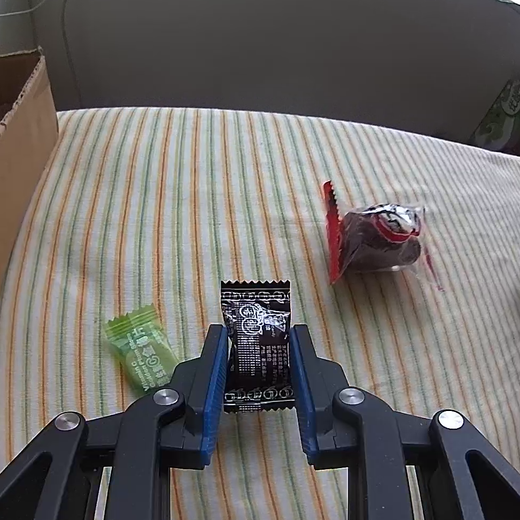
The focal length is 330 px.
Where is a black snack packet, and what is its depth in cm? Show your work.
Position in the image: (258, 344)
Endpoints: (254, 281), (258, 410)
Span in pixels = sqrt((258 - 254)**2 + (410 - 281)**2) = 129 px
Actual span ~ 5.0 cm
Depth = focal length * actual span / span in pixels = 330 * 5.0 / 129 = 12.8 cm
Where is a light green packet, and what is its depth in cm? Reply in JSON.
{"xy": [139, 347], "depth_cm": 12.6}
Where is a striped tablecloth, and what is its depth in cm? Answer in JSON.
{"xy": [169, 216], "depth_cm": 16.8}
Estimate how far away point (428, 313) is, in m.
0.167
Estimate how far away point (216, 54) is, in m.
0.526
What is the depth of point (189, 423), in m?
0.072
